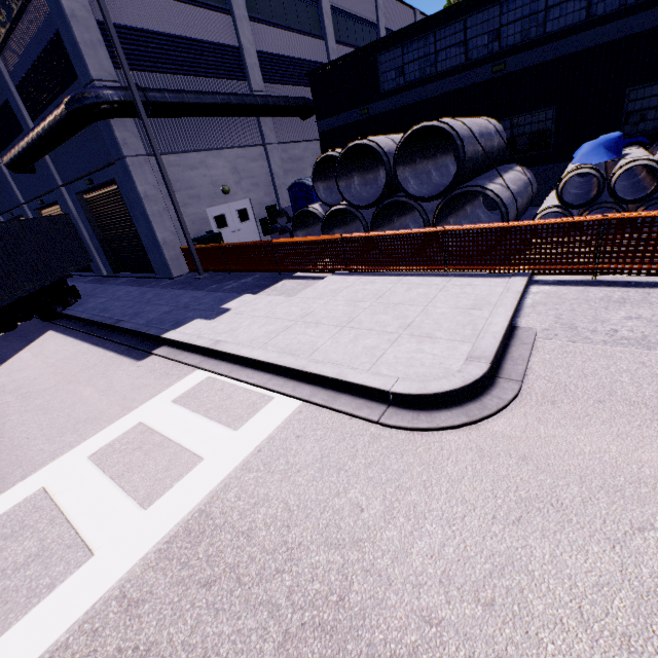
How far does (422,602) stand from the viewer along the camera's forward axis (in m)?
2.56

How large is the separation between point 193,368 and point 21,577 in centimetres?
393

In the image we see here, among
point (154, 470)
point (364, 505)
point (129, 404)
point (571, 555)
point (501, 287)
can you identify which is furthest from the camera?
point (501, 287)

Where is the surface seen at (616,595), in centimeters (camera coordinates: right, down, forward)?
(207, 193, 238)

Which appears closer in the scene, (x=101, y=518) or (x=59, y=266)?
(x=101, y=518)

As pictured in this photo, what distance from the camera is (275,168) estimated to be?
19.3m

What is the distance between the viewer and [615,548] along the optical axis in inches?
104

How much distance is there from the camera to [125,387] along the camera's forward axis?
22.2 ft

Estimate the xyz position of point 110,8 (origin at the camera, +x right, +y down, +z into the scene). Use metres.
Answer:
(-8.20, -12.02, 12.34)

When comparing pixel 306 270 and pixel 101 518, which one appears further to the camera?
pixel 306 270

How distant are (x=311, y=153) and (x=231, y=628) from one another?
78.3 feet

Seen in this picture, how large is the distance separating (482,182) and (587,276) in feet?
12.5

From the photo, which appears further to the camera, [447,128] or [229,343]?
[447,128]

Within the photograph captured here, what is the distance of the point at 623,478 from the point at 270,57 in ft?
77.0

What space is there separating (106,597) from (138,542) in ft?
1.65

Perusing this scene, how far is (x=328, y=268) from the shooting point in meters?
10.6

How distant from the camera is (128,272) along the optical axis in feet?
62.2

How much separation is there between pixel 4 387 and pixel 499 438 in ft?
35.0

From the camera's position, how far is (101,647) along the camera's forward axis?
2.71 meters

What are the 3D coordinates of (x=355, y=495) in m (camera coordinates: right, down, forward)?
(0.28, 1.77, 3.51)

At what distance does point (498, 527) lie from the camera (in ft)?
9.65

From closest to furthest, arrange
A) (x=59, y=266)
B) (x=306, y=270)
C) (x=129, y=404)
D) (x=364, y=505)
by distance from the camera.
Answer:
(x=364, y=505), (x=129, y=404), (x=306, y=270), (x=59, y=266)

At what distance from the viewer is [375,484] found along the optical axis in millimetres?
3576
